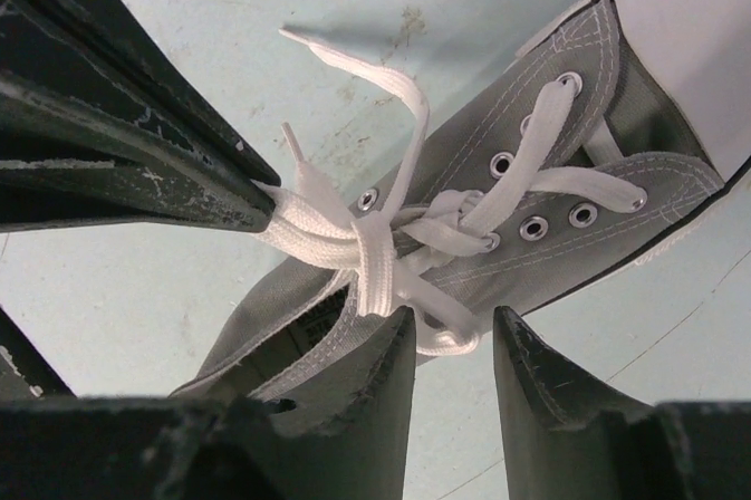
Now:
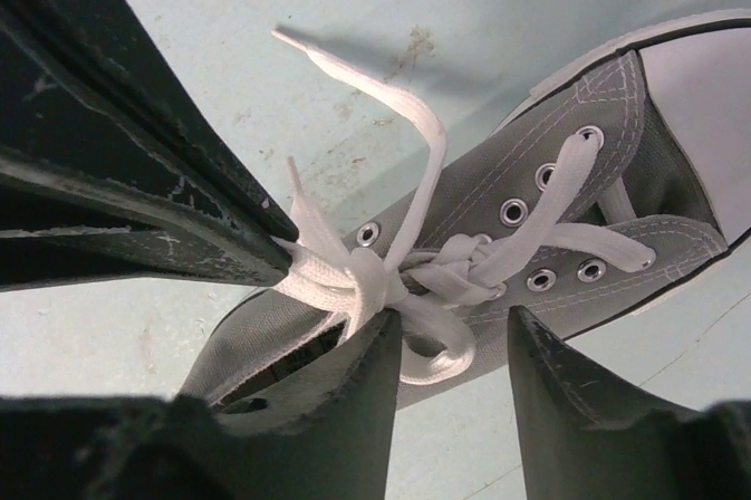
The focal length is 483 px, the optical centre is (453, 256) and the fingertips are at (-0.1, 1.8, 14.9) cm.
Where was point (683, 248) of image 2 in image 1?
[675, 185]
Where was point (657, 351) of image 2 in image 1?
[672, 302]
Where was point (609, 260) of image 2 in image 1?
[599, 201]
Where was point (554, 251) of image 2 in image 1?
[541, 197]
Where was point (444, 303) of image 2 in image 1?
[439, 256]
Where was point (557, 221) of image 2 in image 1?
[542, 166]
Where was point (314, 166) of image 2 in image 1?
[323, 150]
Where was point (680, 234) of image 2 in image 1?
[669, 171]
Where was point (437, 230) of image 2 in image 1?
[432, 190]
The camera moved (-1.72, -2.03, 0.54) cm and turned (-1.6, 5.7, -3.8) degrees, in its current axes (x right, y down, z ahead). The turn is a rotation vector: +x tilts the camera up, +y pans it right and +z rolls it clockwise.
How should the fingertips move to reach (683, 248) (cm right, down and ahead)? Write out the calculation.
Match in image 1: (675, 185)
Lens distortion: small
With the camera's turn undone = (675, 185) rotated by (1.6, -5.7, 3.8) degrees = (624, 187)
Disparity in y = 187 - 248 = -61 px
Pixels from centre = 187 - 256 = -69 px
Depth = (focal length * move down - pixels from centre * move ahead) / disparity = (483 * (-2.03) - (-69) * 0.54) / (-61) = (-980.49 - (-37.26)) / (-61) = -943.23 / (-61) = 15.5 cm
Right of the camera = (x - centre x) * depth / focal length = (683 - 453) * 15.5 / 483 = 7.4 cm
Down from the camera = (y - centre y) * depth / focal length = (248 - 256) * 15.5 / 483 = -0.3 cm
From the fingertips = (right, down, depth) - fingertips = (7.4, -0.3, 15.5) - (-0.1, 1.8, 14.9) = (7.5, -2.1, 0.6) cm
Between the fingers? no
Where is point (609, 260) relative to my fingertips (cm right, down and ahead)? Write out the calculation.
Match in image 1: (599, 201)
Lens distortion: small
With the camera's turn undone = (599, 201) rotated by (1.6, -5.7, 3.8) degrees = (552, 197)
Disparity in y = 197 - 260 = -63 px
Pixels from centre = 197 - 256 = -59 px
Depth = (focal length * move down - pixels from centre * move ahead) / disparity = (483 * (-2.03) - (-59) * 0.54) / (-63) = (-980.49 - (-31.86)) / (-63) = -948.63 / (-63) = 15.1 cm
Right of the camera = (x - centre x) * depth / focal length = (609 - 453) * 15.1 / 483 = 4.9 cm
Down from the camera = (y - centre y) * depth / focal length = (260 - 256) * 15.1 / 483 = 0.1 cm
From the fingertips = (right, down, depth) - fingertips = (4.9, 0.1, 15.1) - (-0.1, 1.8, 14.9) = (5.0, -1.7, 0.2) cm
Between the fingers? maybe
